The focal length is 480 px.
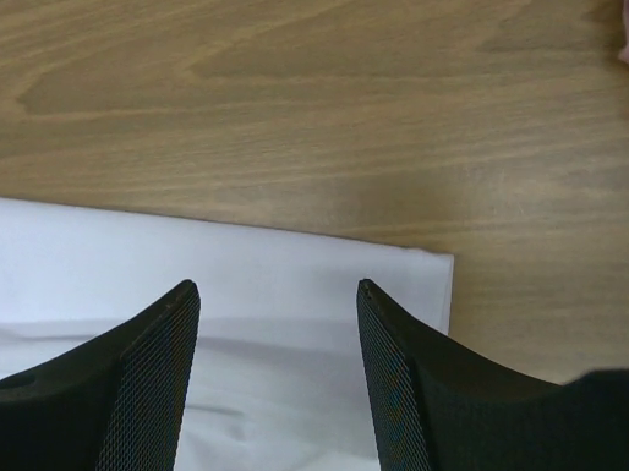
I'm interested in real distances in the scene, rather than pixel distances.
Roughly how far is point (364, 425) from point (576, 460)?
19.2cm

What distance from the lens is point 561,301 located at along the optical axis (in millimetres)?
199

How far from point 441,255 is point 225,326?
0.107 meters

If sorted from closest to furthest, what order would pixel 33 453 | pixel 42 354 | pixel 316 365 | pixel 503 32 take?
pixel 33 453
pixel 503 32
pixel 316 365
pixel 42 354

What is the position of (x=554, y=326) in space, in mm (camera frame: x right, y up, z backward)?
(98, -37, -200)

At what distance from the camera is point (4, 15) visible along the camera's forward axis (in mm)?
258

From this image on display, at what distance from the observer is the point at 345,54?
0.706ft

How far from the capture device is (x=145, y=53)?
0.782ft

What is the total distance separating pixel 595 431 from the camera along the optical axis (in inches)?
1.50

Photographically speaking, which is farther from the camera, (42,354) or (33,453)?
(42,354)

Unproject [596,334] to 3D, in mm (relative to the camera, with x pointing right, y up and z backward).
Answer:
(113, -40, -197)

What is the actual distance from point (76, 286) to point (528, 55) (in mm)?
244

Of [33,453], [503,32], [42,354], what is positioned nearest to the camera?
[33,453]

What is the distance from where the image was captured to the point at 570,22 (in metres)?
0.194

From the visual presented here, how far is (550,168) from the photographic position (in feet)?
0.650

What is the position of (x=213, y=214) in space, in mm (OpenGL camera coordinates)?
(-49, 10, -233)

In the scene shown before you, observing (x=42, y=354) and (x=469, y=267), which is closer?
(x=469, y=267)

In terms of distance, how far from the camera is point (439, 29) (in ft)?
0.675

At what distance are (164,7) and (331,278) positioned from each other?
0.158 meters

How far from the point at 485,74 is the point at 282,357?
15.5 cm

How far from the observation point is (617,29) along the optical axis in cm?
19.1

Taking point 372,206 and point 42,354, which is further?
point 42,354

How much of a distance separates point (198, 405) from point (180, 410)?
4.83 inches
